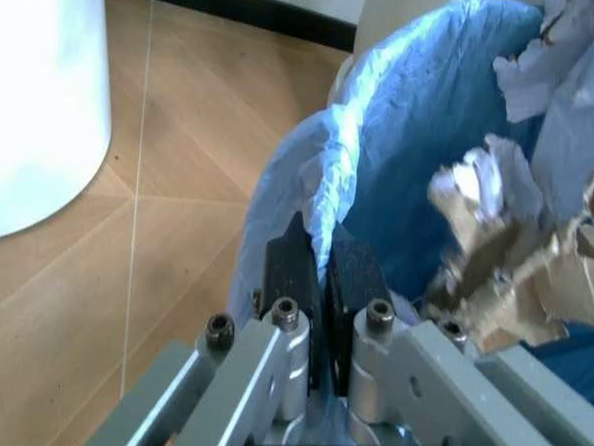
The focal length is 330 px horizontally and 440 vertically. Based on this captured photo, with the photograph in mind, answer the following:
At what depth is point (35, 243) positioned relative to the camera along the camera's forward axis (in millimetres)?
418

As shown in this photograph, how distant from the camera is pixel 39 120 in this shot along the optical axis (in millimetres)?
356

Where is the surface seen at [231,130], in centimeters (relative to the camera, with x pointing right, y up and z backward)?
(-13.0, 13.7, -64.3)

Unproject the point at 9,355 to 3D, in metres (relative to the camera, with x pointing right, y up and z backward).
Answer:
(-0.328, -0.113, -0.354)

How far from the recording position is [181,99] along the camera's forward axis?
633 mm

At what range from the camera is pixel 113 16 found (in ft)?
2.19

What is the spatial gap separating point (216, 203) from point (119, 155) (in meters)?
0.17

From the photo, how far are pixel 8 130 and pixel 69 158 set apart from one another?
3.46 inches

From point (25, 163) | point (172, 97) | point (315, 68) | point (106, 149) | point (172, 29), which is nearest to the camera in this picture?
point (25, 163)

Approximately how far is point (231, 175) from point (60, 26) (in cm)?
30.6

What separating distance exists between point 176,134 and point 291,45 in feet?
1.36

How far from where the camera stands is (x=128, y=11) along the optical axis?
2.272 ft

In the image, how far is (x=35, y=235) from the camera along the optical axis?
0.42 meters

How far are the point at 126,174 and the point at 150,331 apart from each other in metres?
0.21

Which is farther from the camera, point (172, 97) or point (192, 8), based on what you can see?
point (192, 8)

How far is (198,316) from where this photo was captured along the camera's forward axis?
45.3 centimetres

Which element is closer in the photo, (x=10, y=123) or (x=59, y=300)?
(x=10, y=123)

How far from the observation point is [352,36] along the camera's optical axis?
927 mm

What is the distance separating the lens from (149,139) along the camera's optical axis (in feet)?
1.84

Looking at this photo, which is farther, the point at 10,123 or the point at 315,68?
the point at 315,68

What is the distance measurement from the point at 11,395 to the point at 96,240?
0.550 feet

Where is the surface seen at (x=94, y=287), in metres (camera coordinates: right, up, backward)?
(-0.270, -0.064, -0.420)

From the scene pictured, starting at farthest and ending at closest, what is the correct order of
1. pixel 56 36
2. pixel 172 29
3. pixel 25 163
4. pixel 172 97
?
pixel 172 29
pixel 172 97
pixel 25 163
pixel 56 36
